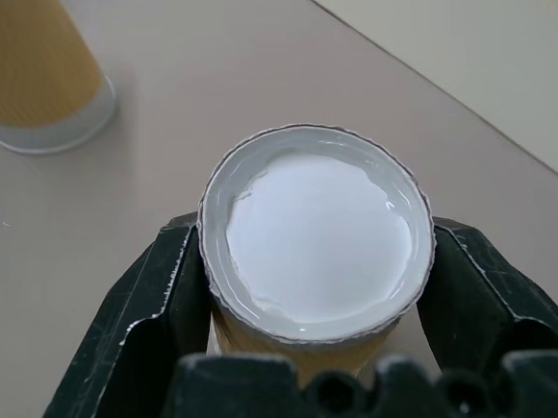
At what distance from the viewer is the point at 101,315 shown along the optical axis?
0.06 m

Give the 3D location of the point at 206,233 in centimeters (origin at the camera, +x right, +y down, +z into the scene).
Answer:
(-1.5, 0.5, 8.0)

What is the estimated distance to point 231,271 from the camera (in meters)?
0.08

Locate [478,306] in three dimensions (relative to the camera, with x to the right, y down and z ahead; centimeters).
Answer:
(3.6, 1.7, 6.7)

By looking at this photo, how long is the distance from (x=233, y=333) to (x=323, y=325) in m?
0.02

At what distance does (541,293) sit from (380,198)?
1.41 inches

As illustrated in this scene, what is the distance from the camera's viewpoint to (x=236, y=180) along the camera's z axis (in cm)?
8.7

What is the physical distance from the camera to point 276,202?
0.285 ft

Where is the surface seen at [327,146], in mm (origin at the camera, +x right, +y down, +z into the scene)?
(12, -15, 93)

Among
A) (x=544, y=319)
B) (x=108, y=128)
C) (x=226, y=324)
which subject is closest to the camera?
(x=544, y=319)

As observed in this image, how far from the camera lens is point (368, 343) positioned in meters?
0.08

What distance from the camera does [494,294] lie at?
0.207 feet

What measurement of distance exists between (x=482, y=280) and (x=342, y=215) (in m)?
0.03

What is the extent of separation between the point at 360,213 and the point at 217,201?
32 millimetres

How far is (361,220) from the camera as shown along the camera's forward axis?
0.08m

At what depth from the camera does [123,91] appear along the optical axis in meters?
0.25

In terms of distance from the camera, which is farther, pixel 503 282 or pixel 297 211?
pixel 297 211

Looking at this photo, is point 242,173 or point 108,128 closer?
point 242,173

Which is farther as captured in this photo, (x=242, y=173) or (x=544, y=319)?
(x=242, y=173)

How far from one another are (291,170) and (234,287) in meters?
0.03

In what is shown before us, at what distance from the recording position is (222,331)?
0.09 m

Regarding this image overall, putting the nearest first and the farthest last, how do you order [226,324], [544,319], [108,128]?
[544,319] < [226,324] < [108,128]

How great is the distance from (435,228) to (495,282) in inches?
0.87
